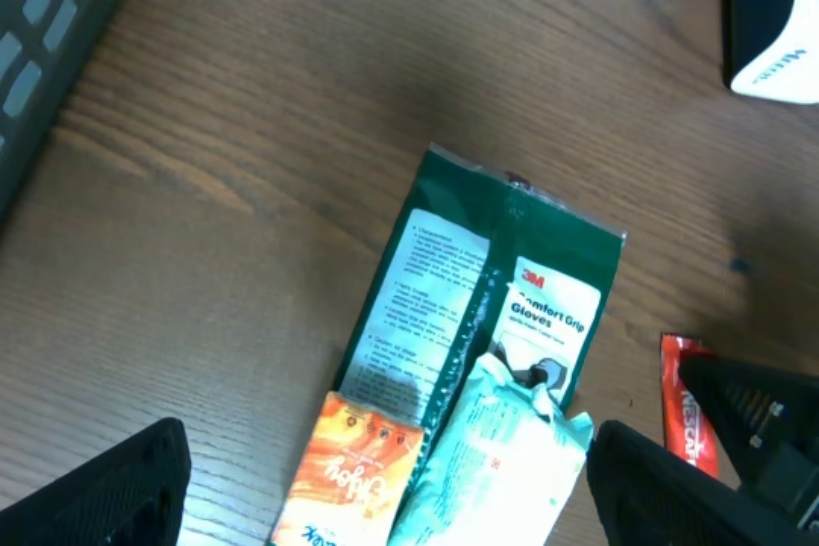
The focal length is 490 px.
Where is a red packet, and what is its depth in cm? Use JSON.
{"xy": [690, 437], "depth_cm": 30.9}
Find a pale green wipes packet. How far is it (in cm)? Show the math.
Pixel: (505, 464)
Opposite edges: (435, 447), (562, 508)
Span in the image = √((562 - 435)² + (508 - 447)²) = 141 px
Physical span ≈ 7.3 cm
Depth = focal length × physical span / span in the image = 490 × 7.3 / 141 = 25.4 cm
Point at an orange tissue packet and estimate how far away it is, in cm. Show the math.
Pixel: (360, 457)
Opposite edges: (300, 466), (397, 503)
Span in the image = √((397 - 300)² + (503 - 466)²) = 104 px
Physical span ≈ 4.9 cm
Depth = focal length × physical span / span in the image = 490 × 4.9 / 104 = 23.1 cm
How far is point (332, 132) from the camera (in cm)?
29.6
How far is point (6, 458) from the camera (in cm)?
24.4
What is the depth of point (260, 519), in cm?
26.0
